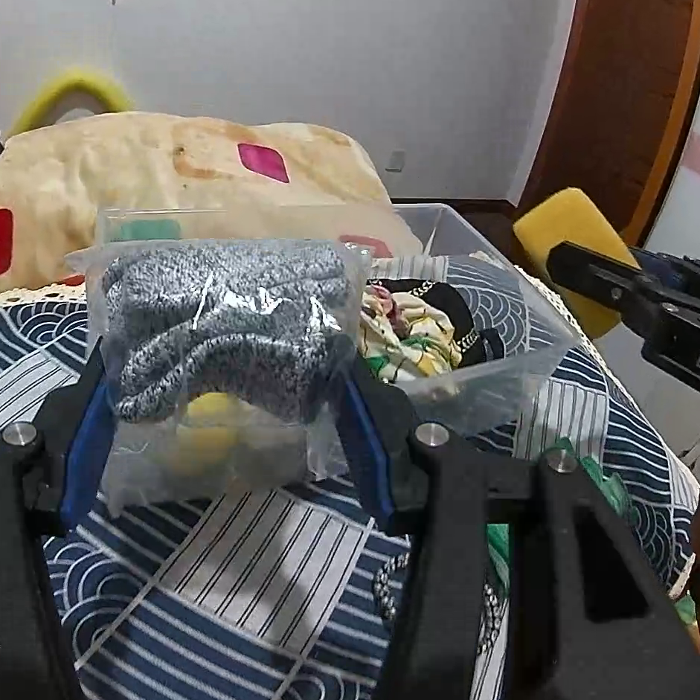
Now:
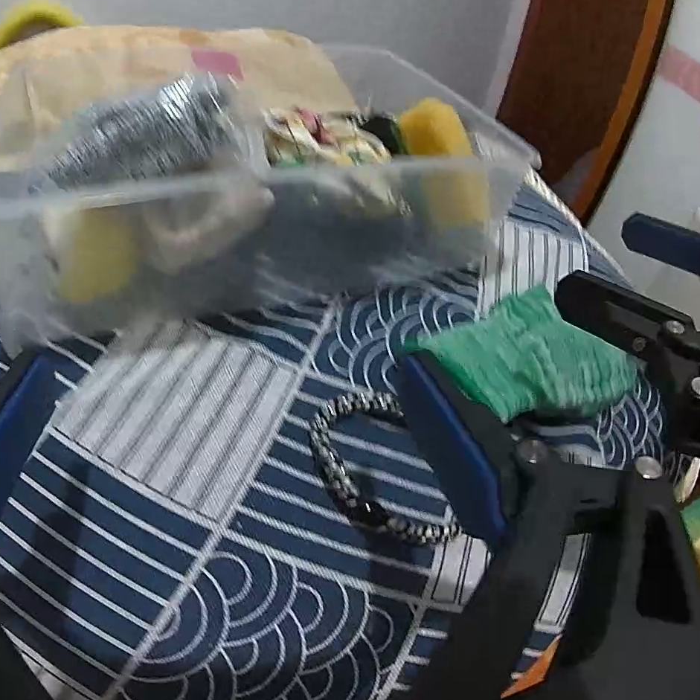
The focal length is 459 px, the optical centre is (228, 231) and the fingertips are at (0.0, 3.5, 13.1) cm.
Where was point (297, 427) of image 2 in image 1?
[363, 578]
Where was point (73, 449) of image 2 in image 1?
[174, 598]
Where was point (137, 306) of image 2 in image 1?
[235, 482]
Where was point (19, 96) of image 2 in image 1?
[108, 249]
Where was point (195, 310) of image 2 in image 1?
[280, 479]
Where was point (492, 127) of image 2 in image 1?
[544, 298]
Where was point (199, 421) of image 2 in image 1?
[283, 574]
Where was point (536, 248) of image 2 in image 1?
[566, 401]
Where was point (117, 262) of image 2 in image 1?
[217, 442]
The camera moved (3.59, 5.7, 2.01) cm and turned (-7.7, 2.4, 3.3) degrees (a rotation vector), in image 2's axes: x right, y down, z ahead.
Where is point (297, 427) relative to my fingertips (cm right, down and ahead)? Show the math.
Same point in image 1: (363, 578)
Lens distortion: too large to triangulate
Estimated depth ≈ 15.6 cm
Right of the camera ≈ 2.5 cm
Down from the camera ≈ 7.2 cm
Offset = (right, down, depth) − fingertips = (2.5, 7.2, 15.6) − (0.0, 3.5, 13.1) = (2.5, 3.7, 2.5) cm
Between the fingers? no
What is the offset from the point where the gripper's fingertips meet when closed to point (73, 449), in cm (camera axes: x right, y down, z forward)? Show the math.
Same point in image 1: (174, 598)
Lens distortion: too large to triangulate
Estimated depth ≈ 14.4 cm
Right of the camera ≈ -5.5 cm
Down from the camera ≈ 7.8 cm
Offset = (right, down, depth) − fingertips = (-5.5, 7.8, 14.4) − (0.0, 3.5, 13.1) = (-5.5, 4.3, 1.3) cm
Between the fingers? no
